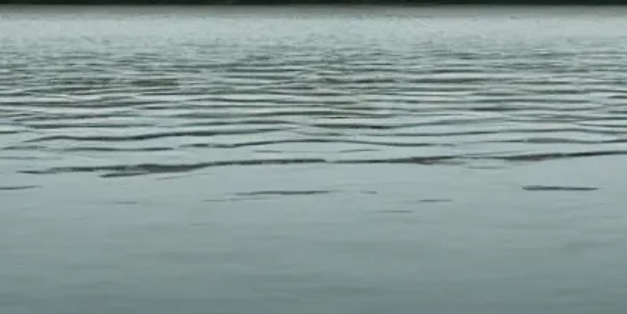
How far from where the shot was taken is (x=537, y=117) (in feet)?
67.3

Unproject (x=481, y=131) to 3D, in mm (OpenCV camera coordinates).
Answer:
(2014, -311, 18505)

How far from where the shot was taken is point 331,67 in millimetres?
35129

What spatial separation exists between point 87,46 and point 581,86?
77.5 ft

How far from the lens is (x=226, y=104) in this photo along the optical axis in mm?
23244

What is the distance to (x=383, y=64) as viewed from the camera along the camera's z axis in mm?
36351

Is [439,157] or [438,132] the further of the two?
[438,132]

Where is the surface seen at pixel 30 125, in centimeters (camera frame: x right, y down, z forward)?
(-360, -40, 1994)

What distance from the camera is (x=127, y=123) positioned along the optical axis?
19985mm

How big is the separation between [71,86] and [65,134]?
9708 mm

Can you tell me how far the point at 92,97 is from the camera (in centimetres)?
2521

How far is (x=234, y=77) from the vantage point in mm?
30662

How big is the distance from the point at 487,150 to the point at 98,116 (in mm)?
6888

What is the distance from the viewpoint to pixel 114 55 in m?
41.5

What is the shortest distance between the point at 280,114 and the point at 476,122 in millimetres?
2888

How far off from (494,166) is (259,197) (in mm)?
2985

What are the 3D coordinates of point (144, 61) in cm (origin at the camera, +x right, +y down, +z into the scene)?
(-411, -232, 3808)

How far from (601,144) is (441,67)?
1785 centimetres

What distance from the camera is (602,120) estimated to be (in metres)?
20.1
